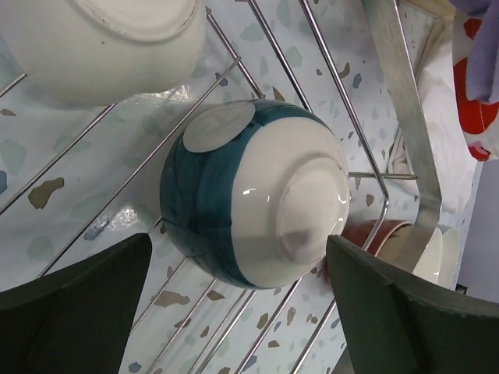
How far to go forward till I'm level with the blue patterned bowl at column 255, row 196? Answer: 0.2 inches
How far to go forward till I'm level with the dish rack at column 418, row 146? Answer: 2.0 inches
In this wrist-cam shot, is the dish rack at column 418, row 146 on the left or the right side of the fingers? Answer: right
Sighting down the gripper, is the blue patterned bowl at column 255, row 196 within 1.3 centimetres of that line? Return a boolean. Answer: false
